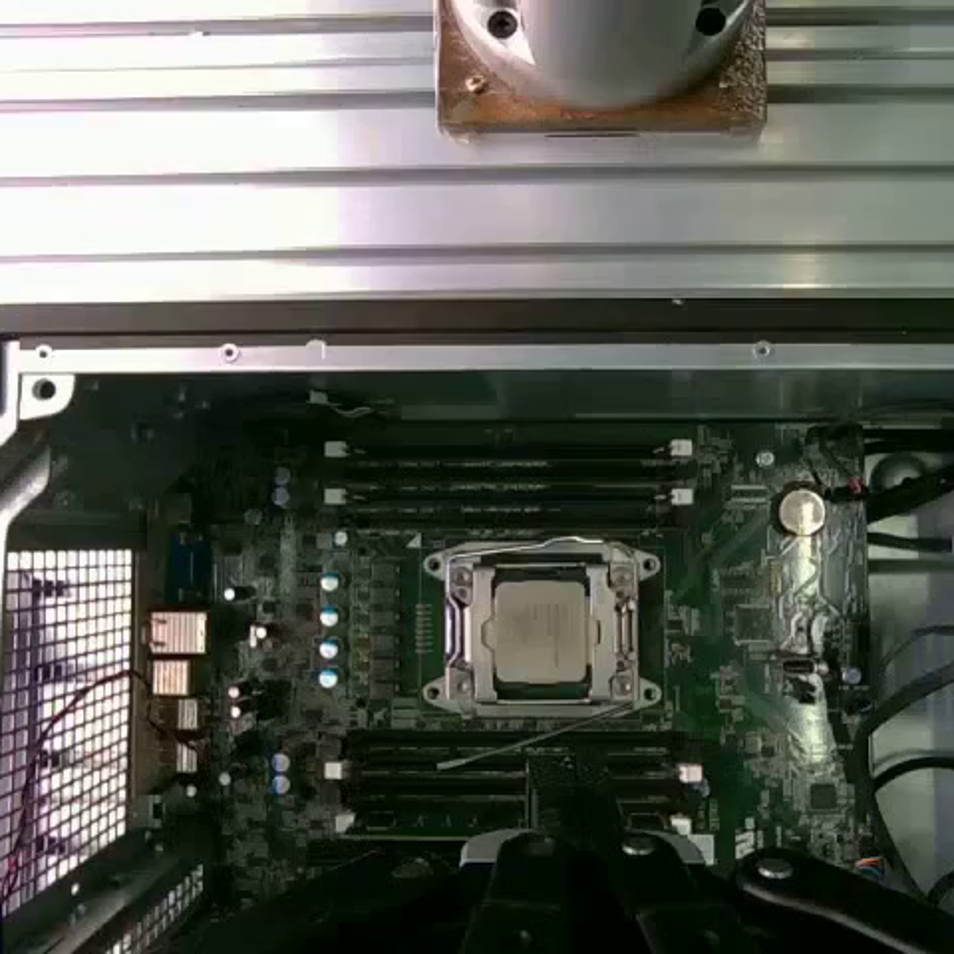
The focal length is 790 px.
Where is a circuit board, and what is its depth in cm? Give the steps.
Location: (332, 525)
Edges: (217, 665), (865, 623)
Size in the image = √((865 − 217)² + (665 − 623)²) = 649 px
Actual size ≈ 28.2 cm
Depth = focal length × actual size ÷ size in the image = 790 × 28.2 ÷ 649 = 34.3 cm
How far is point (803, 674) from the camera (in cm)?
33.8
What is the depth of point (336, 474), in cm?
34.3
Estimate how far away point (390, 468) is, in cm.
34.3
